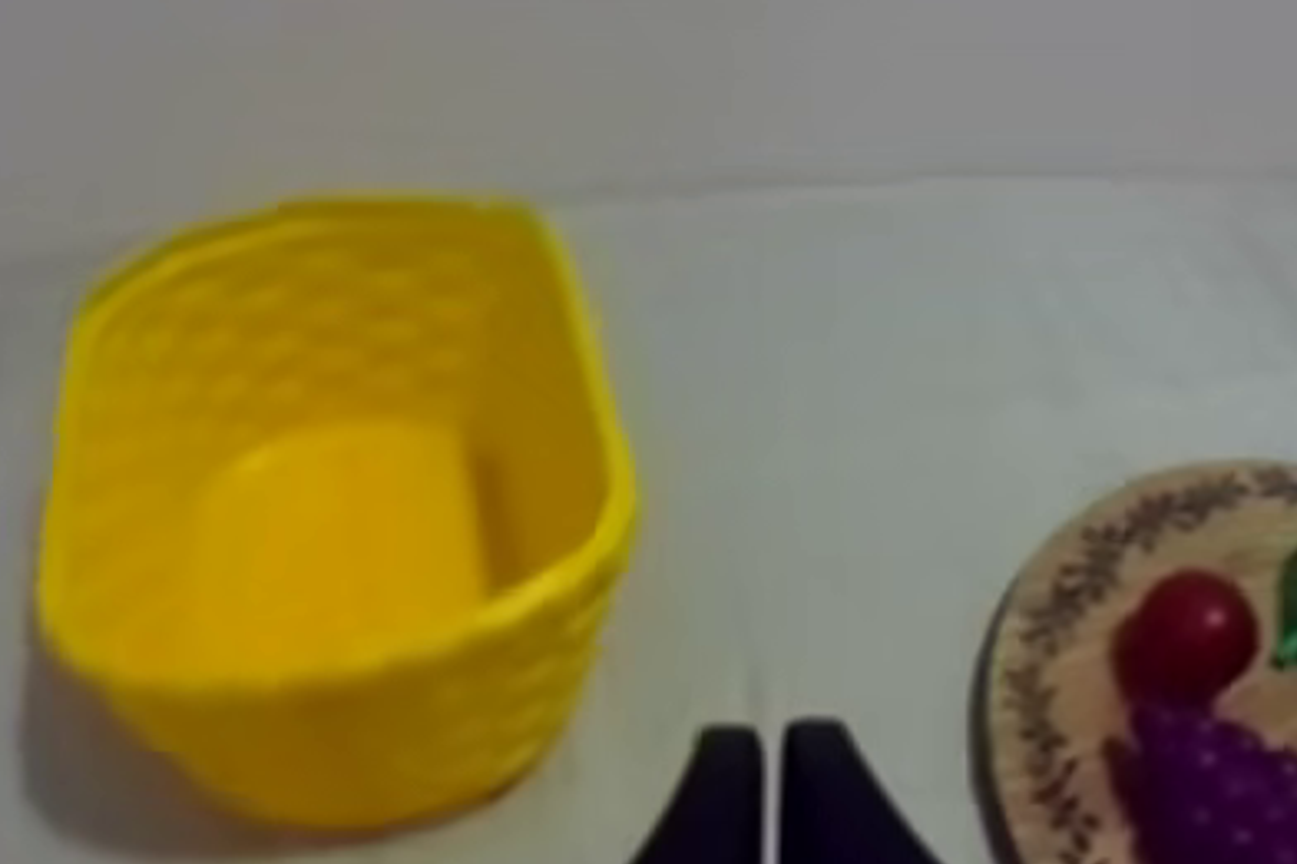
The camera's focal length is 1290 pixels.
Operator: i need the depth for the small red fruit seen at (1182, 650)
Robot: Roughly 18.6 in.
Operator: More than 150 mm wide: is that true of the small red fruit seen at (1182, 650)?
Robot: No
